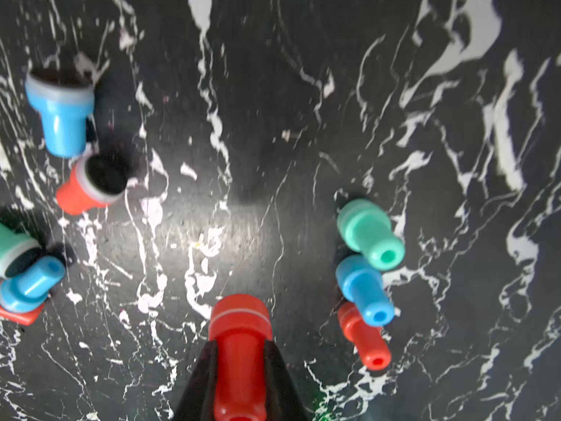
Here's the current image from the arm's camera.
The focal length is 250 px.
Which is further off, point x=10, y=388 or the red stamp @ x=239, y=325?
Point x=10, y=388 lies farther out.
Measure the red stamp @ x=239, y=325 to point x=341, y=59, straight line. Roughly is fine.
It comes to 12 centimetres.
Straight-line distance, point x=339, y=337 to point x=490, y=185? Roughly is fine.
~14 centimetres
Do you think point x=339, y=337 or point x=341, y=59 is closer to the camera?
Point x=341, y=59, it seems.
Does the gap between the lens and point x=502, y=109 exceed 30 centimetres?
No
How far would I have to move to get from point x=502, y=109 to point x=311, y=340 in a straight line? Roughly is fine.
That's roughly 18 centimetres.
